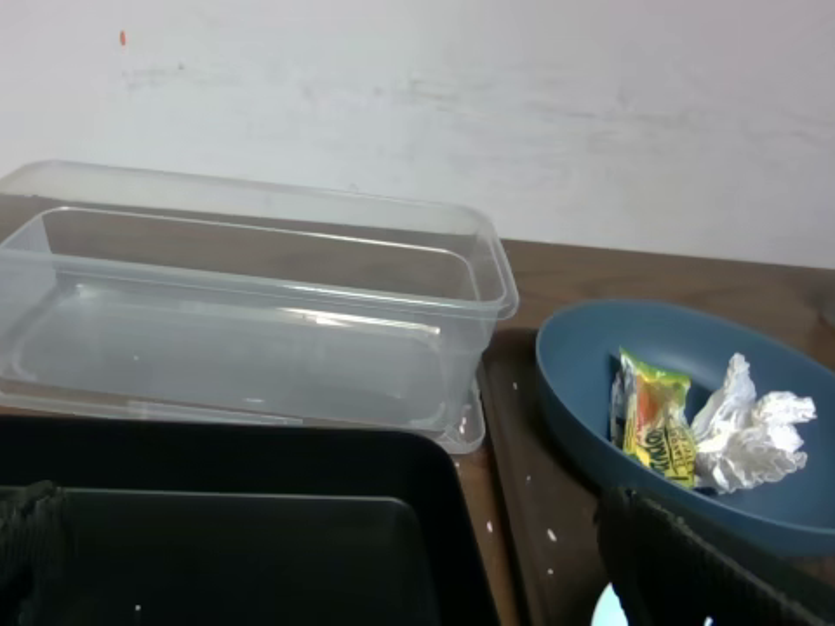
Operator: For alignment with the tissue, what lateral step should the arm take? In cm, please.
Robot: Best guess: 23.5 cm to the right.
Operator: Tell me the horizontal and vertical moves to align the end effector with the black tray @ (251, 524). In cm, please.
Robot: Shift it 4.1 cm to the left and 14.4 cm down.
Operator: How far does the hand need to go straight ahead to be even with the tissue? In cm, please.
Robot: Something like 18.6 cm.
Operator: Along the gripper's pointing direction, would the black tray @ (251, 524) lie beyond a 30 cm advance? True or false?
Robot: false
